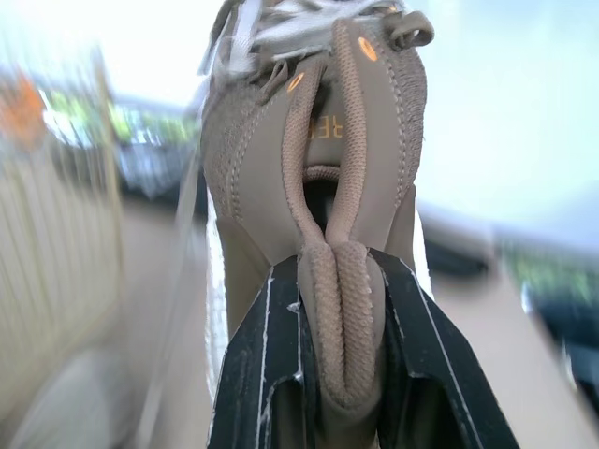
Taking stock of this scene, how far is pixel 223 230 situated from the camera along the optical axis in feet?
0.355

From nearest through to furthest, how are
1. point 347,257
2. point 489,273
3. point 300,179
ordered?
point 347,257, point 300,179, point 489,273

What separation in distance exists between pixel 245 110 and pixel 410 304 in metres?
0.077

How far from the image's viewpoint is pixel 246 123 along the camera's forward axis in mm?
108

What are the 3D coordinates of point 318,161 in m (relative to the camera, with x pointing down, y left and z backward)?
(-0.018, -0.005, -0.099)

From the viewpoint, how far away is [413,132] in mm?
104

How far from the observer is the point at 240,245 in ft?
0.342

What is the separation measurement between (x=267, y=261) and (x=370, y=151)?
1.54 inches

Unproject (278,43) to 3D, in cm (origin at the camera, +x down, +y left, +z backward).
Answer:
(-5.9, 0.7, -11.7)

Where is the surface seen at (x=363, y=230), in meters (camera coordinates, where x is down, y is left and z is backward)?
(0.001, -0.015, -0.086)

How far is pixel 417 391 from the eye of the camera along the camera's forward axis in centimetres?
5.6

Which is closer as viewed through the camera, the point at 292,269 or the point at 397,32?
the point at 292,269

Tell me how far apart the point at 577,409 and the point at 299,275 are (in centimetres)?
35.6

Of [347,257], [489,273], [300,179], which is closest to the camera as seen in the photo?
[347,257]

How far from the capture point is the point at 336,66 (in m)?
0.097

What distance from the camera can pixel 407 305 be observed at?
0.213 feet

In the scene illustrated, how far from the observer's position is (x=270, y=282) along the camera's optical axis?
72 millimetres

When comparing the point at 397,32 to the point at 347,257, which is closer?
the point at 347,257

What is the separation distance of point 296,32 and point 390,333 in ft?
0.319

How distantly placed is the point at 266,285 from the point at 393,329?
0.025 metres

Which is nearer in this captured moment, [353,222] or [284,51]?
[353,222]

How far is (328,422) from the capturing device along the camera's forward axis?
6.1 centimetres

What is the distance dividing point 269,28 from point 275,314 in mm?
102
